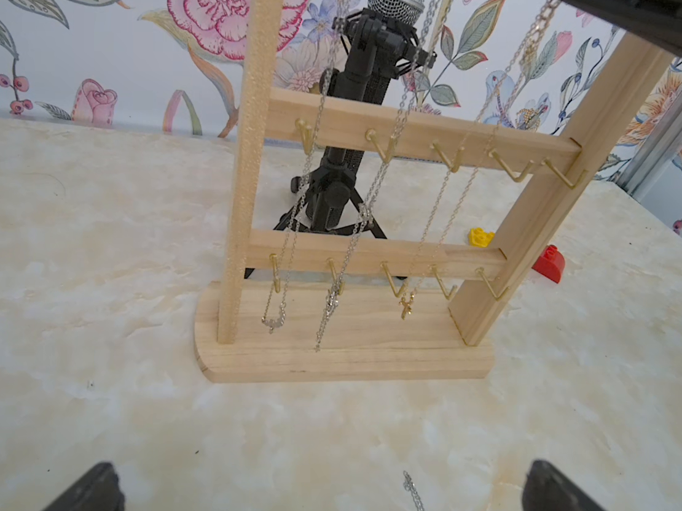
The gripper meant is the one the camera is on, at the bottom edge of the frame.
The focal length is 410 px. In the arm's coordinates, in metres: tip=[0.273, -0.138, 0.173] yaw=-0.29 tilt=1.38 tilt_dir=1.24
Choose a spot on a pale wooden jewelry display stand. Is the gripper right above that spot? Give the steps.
Pale wooden jewelry display stand: at (376, 345)
Spot straight below the gripper: below the image
Gap right in the image ≈ 0.078 m
Gap up in the image ≈ 0.172 m
Image right, in the arm's axes = (cos(yaw), sin(yaw)) = (cos(-0.29), sin(-0.29)) = (0.958, -0.286)
Image up, in the arm's axes = (-sin(yaw), cos(yaw)) = (0.286, 0.958)
Move = gap right × image right + gap up × image up = 0.078 × (0.958, -0.286) + 0.172 × (0.286, 0.958) = (0.124, 0.142) m
Goal = tip + move = (0.273, -0.138) + (0.124, 0.142) = (0.397, 0.004) m
Length of the move = √(0.124² + 0.142²) = 0.189 m
Lined up (within 0.02 m)? 0.189 ≥ 0.02, so no
